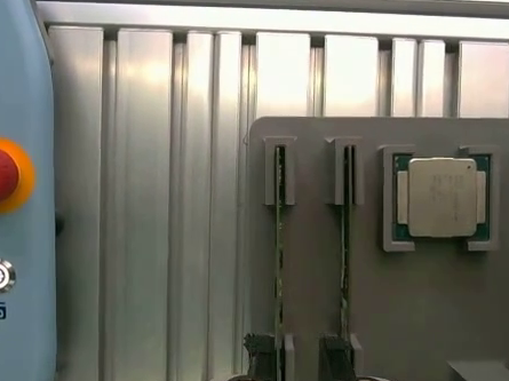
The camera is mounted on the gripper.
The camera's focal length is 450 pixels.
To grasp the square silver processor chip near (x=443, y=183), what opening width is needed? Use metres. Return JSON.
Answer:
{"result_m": 0.037}
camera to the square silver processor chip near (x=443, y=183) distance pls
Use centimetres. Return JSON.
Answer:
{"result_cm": 24.4}
